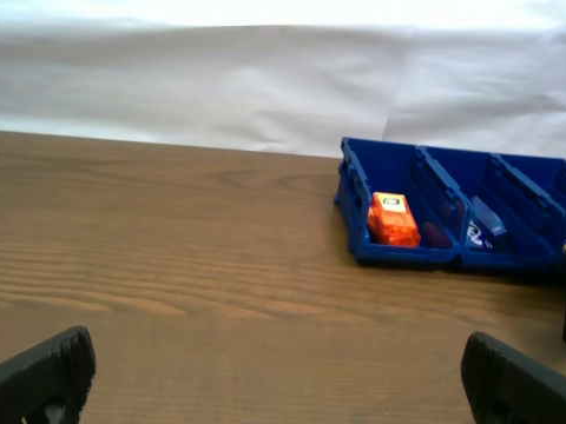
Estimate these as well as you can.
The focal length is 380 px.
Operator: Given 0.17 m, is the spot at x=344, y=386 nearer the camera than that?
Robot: no
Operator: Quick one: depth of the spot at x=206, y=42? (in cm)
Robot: 53.4 cm
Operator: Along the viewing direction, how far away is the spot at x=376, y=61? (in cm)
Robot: 54.8 cm
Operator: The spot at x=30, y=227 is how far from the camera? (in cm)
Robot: 39.1 cm
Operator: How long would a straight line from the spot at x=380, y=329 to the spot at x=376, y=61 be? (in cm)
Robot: 38.6 cm
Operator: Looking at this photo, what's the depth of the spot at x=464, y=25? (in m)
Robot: 0.526 m
